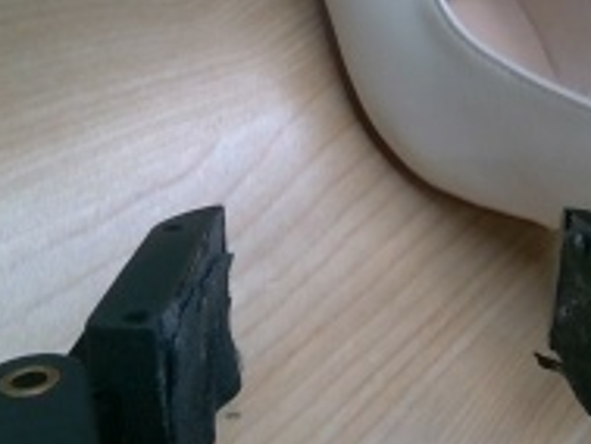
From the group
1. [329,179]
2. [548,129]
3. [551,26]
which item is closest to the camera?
[548,129]

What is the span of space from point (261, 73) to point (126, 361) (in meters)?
0.12

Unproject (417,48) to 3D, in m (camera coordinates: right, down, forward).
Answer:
(0.030, -0.042, 0.165)

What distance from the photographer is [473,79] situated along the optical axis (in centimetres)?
15.8

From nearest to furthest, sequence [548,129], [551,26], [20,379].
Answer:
[20,379], [548,129], [551,26]

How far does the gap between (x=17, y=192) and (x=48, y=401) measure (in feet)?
0.28

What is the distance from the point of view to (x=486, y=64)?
6.11 inches

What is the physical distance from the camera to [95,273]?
14.2cm

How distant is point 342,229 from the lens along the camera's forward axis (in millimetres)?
172

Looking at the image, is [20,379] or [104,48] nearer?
[20,379]

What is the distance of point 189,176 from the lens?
16.0cm

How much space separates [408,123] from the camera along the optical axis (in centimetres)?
17.2

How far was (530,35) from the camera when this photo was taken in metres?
0.22

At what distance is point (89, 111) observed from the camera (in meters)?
0.15

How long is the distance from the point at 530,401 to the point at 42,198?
13.1cm

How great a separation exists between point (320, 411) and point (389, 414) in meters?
0.02

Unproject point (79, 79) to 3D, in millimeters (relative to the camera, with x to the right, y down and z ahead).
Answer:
(-49, -32, 157)

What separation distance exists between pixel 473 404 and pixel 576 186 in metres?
0.06

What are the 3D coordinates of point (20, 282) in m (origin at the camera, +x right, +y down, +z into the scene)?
(-0.054, 0.012, 0.136)

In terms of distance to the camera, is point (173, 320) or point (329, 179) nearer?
point (173, 320)

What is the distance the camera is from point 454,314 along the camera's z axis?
7.00 inches

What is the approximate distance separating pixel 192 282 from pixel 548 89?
3.87 inches

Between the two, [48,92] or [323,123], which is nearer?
[48,92]
